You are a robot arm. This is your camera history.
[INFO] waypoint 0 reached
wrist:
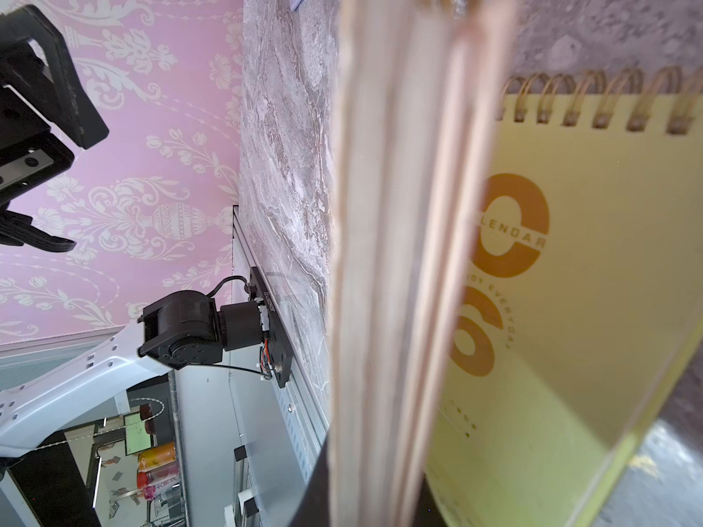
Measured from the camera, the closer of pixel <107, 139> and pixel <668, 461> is pixel <668, 461>.
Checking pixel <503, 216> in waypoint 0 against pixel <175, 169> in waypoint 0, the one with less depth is pixel <503, 216> in waypoint 0.
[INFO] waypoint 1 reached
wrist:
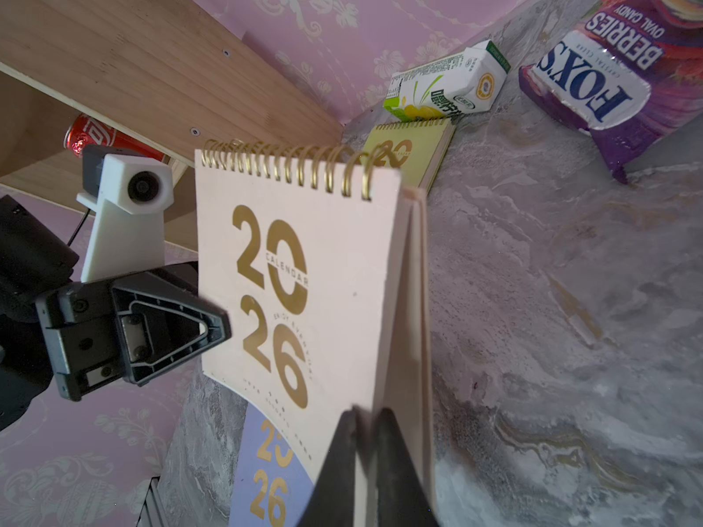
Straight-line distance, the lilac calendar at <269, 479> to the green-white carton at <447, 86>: 0.410 metres.
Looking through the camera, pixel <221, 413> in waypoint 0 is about 1.065 metres away.
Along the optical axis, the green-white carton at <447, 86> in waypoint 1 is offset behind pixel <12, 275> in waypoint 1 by 0.084 metres.
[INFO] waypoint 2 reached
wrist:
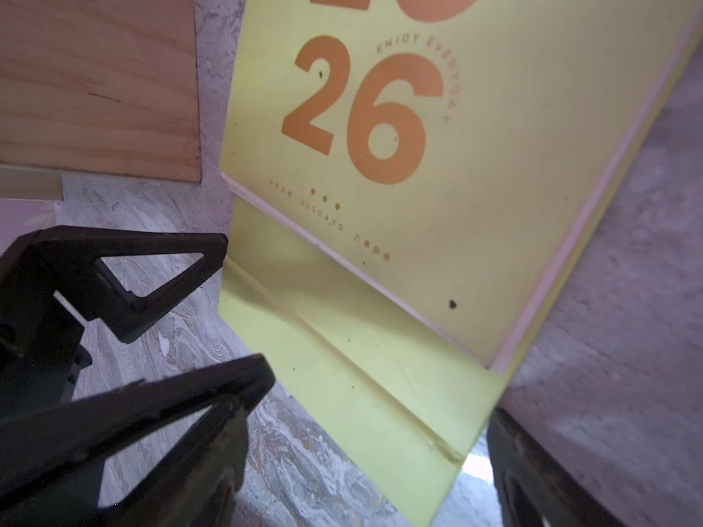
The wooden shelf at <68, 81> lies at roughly 0.144 metres from the camera.
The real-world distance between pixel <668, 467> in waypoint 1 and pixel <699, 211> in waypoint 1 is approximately 0.132 metres.
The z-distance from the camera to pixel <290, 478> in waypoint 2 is 0.167 metres.
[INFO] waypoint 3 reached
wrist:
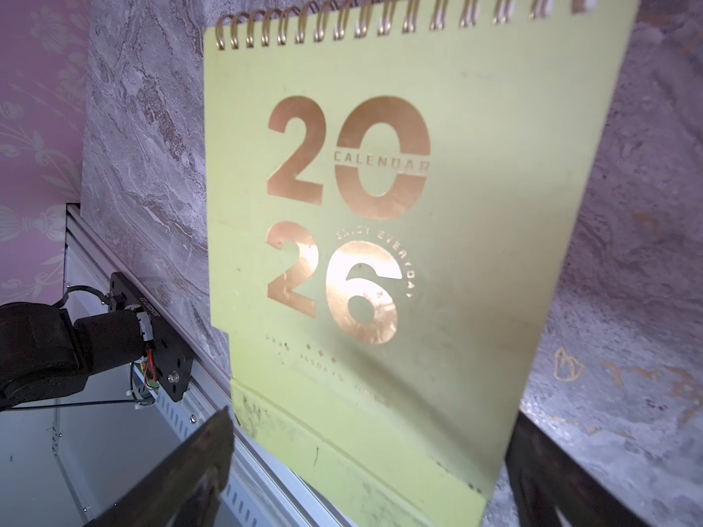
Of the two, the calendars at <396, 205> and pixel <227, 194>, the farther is pixel <227, 194>.
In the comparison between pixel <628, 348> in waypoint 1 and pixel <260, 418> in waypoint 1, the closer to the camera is pixel <628, 348> in waypoint 1.
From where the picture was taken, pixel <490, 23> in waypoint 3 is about 0.075 metres away.
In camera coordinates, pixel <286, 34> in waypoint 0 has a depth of 0.321 metres.
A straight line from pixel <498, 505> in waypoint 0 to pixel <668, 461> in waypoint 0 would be 0.068 metres long.
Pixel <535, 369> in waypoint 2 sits 0.088 metres from the camera.
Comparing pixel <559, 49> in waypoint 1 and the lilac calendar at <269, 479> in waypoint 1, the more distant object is the lilac calendar at <269, 479> in waypoint 1.
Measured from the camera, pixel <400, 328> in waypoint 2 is 0.108 metres away.
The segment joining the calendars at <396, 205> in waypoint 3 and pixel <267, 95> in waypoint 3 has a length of 0.069 metres.
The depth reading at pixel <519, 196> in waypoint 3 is 0.076 metres.
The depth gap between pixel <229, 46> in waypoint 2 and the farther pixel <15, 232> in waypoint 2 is 0.314 metres.
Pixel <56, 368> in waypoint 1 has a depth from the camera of 0.186 metres.
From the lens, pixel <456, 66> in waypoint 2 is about 0.080 metres away.
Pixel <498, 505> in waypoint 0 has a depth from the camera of 0.129 metres.
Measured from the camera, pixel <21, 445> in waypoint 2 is 0.069 metres away.
